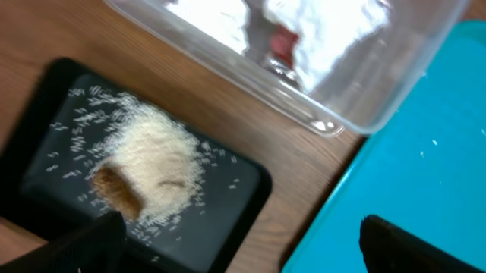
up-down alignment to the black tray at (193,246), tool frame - 18.0cm down.
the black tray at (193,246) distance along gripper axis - 14.1cm.
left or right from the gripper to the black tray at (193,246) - Left.
